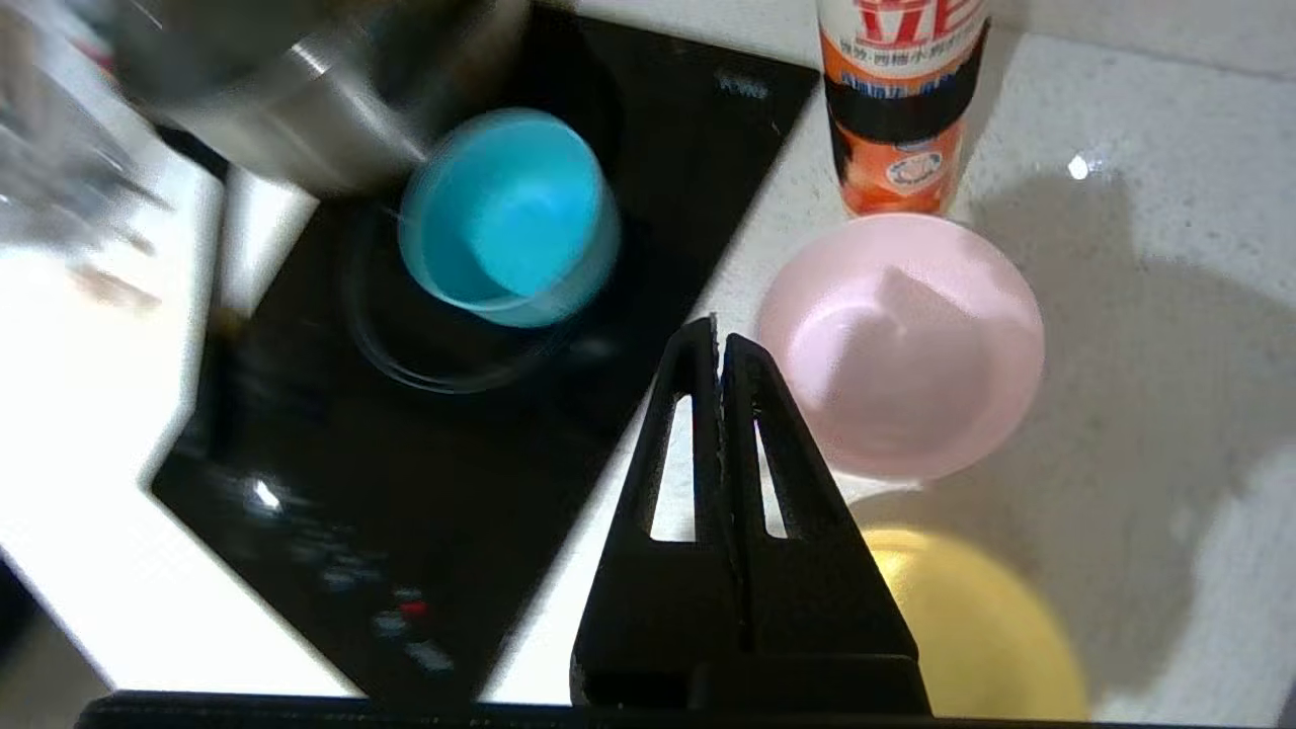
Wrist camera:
Fingers open to 0.3 m. Is the light blue bowl located at [510, 224] too wide for them?
No.
From the pink bowl located at [902, 325], in which camera directions and by how much does the yellow bowl located at [996, 659] lie? Left/right, up/down, forward/back please.
Right: 0.018 m, down: 0.142 m and back: 0.055 m.
With the metal pot located at [321, 87] as the fixed target, is the yellow bowl located at [996, 659] moved down or up in the image?
Up.
Going by the photo, to move the light blue bowl located at [510, 224] to where the pink bowl located at [902, 325] is, would you go right or left?
Right.
In camera depth, does carrying the yellow bowl located at [996, 659] to the light blue bowl located at [510, 224] take it farther from the lens or closer to the lens?
Farther.
